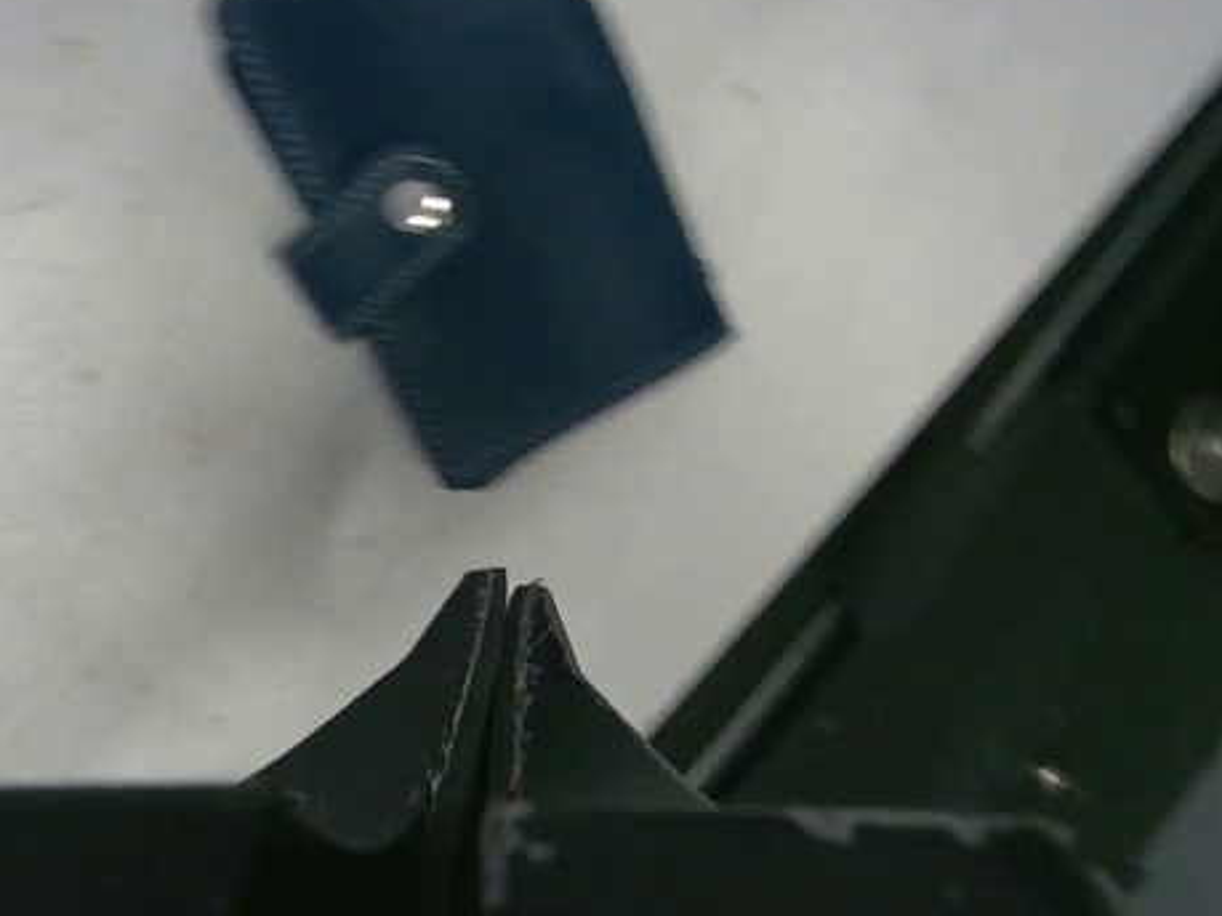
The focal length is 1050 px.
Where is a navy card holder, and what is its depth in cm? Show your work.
Pixel: (427, 73)
Edge pixels: (285, 267), (640, 120)
Apparent span = √((640 − 285)² + (267 − 120)²) = 384 px
Real span ≈ 7.9 cm
Distance = focal length × real span / apparent span = 1050 × 7.9 / 384 = 21.6 cm
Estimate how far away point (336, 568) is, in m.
0.23
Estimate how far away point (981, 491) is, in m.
0.28
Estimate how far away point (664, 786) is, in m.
0.08
